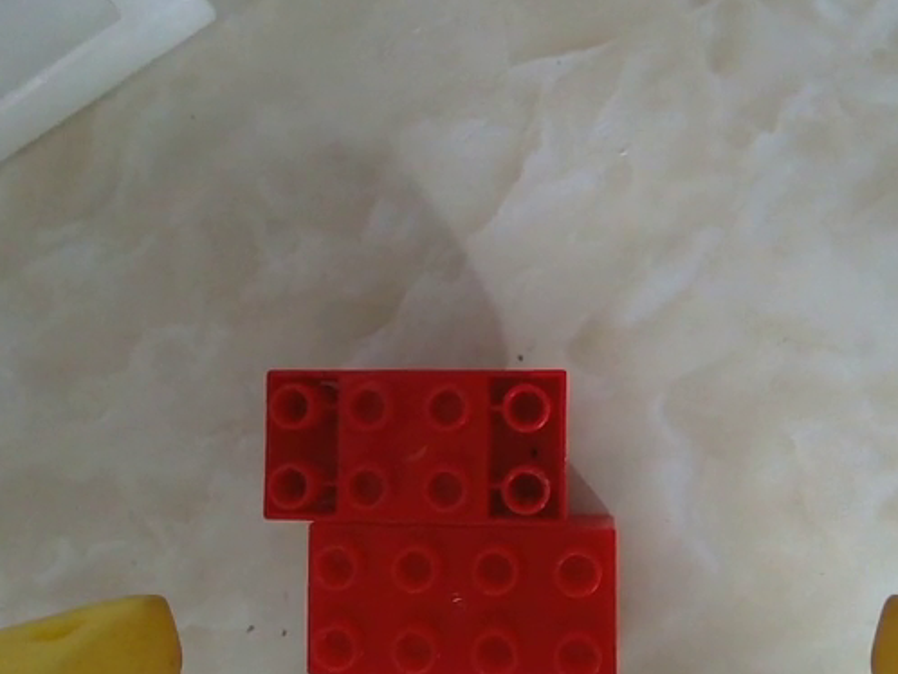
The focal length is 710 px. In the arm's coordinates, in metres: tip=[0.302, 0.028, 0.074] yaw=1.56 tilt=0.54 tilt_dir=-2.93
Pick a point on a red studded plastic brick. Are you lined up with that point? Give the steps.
Red studded plastic brick: pixel (493, 604)
Where the gripper would land: (556, 561)
Gap right in the picture ≈ -0.013 m
Gap up in the picture ≈ -0.009 m
Picture right, in the arm's axes = (cos(yaw), sin(yaw)) = (cos(1.56), sin(1.56)) = (0.011, 1.000)
Picture up, in the arm's axes = (-sin(yaw), cos(yaw)) = (-1.000, 0.011)
Move = gap right · picture right + gap up · picture up = -0.013 · (0.011, 1.000) + (-0.009) · (-1.000, 0.011) = (0.009, -0.013) m
Goal = tip + move = (0.302, 0.028) + (0.009, -0.013) = (0.311, 0.015) m
Length of the move = √(0.009² + (-0.013)²) = 0.016 m
Lined up (within 0.02 m)? 0.016 < 0.02, so yes
